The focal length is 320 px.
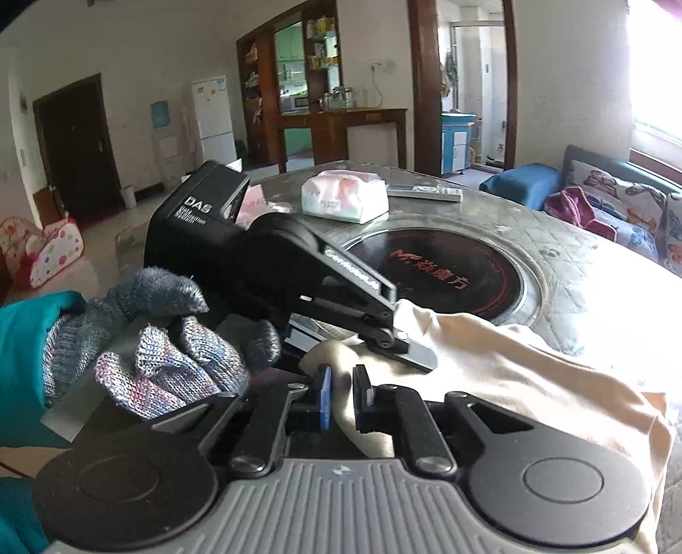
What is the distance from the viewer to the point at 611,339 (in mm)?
233

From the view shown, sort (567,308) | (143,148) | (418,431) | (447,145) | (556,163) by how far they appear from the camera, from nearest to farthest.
(418,431) < (567,308) < (556,163) < (447,145) < (143,148)

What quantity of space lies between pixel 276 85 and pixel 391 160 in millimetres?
2432

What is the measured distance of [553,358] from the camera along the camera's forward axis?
20.7 centimetres

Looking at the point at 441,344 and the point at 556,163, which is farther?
the point at 556,163

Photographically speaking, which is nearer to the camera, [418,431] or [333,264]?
[418,431]

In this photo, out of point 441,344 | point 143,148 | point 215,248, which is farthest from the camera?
point 143,148

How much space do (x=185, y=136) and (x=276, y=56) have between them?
1.671 meters

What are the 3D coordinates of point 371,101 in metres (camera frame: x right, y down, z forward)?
(0.261, -1.712, 2.390)

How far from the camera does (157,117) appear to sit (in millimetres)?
3264

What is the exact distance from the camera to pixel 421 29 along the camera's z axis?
1696mm

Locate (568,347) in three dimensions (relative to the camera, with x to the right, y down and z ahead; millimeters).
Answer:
(211, 47, 236)

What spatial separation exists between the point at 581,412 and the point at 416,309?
168 millimetres

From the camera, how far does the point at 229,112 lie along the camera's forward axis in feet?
11.795

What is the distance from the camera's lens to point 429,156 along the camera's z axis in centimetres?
238.7

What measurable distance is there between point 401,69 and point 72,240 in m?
3.458

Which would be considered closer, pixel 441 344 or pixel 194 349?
pixel 194 349

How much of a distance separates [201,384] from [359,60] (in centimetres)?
299.4

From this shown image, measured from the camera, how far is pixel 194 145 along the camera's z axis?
3581 millimetres

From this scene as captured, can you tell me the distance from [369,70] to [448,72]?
1497 millimetres

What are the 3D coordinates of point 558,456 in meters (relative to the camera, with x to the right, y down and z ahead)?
(0.047, 0.035, 0.050)

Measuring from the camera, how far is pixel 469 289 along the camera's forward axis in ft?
1.103

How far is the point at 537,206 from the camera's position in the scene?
118.9cm
